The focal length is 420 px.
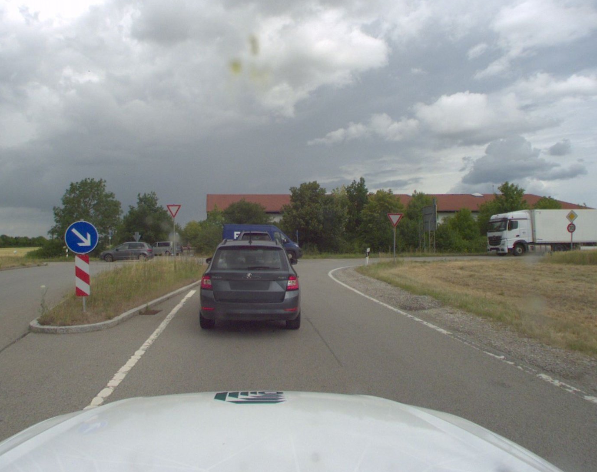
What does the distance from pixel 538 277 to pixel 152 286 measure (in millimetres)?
14035

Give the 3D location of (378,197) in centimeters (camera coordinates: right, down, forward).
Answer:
(876, -441, 4965)

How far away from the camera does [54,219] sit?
4203cm

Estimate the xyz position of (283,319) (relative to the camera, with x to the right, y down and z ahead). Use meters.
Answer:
(-0.25, 1.19, 6.19)

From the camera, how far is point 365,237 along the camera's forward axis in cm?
4923

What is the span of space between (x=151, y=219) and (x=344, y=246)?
27446 mm

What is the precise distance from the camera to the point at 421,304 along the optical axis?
1047 centimetres

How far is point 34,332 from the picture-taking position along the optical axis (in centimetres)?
630

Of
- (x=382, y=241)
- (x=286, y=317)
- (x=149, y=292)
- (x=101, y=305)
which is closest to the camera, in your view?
(x=286, y=317)

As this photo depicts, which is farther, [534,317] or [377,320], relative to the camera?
[534,317]

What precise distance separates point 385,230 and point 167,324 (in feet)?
140

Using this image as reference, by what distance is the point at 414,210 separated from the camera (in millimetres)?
53433

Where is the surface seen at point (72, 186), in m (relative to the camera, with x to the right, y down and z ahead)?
(-23.92, -5.15, 41.61)

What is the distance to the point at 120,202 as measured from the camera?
4484 cm

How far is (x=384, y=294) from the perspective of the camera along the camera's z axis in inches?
462

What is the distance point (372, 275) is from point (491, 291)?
4552mm

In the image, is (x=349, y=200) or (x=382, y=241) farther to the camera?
(x=349, y=200)

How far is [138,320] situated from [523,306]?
8.32 metres

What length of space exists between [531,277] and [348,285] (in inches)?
300

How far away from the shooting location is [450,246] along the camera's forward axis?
1943 inches

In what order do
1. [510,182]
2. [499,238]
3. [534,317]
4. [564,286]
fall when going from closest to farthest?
[534,317]
[564,286]
[499,238]
[510,182]

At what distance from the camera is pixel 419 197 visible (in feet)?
186

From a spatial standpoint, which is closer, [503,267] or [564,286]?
[564,286]
